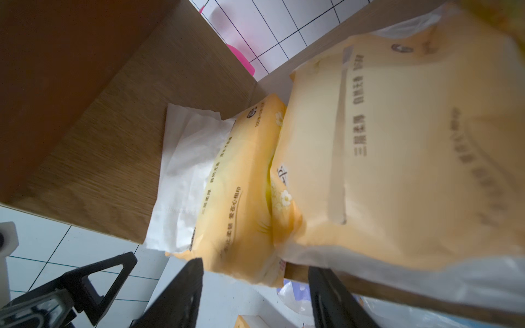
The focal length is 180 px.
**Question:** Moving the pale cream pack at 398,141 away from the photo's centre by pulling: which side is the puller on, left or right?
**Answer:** right

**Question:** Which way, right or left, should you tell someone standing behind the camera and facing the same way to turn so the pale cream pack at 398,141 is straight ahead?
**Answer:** right

